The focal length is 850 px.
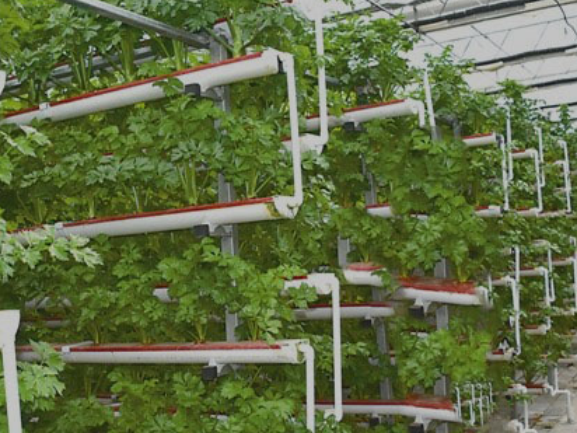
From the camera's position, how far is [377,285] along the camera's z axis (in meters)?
5.10

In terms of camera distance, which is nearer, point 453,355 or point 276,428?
point 276,428

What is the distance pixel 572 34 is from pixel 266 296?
14.9 m

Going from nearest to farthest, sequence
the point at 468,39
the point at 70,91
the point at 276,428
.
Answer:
the point at 276,428
the point at 70,91
the point at 468,39

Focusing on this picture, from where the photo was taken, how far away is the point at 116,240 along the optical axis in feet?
15.0

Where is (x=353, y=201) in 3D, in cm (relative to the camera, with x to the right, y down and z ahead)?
(43, -10, 581)

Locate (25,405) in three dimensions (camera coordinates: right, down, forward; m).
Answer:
(-1.02, 0.74, 3.20)

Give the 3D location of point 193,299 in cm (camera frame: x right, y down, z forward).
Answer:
(-45, 39, 398)

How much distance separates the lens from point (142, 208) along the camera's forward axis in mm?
4444

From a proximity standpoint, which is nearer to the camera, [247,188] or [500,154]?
[247,188]

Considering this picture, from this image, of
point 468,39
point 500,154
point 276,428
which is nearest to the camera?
point 276,428

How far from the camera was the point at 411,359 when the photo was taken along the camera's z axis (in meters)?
5.16

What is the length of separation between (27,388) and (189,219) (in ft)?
5.29

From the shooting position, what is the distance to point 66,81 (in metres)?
4.85

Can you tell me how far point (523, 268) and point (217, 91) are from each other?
545 centimetres

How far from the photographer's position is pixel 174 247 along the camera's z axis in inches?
174

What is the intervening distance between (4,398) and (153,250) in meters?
2.21

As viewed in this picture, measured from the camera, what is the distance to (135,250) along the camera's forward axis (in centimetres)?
426

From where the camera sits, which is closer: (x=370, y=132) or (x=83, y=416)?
(x=83, y=416)

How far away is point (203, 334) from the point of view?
4.23 meters

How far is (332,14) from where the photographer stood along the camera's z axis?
18.5 ft

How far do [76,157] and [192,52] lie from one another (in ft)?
3.45

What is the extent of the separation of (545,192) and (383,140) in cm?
487
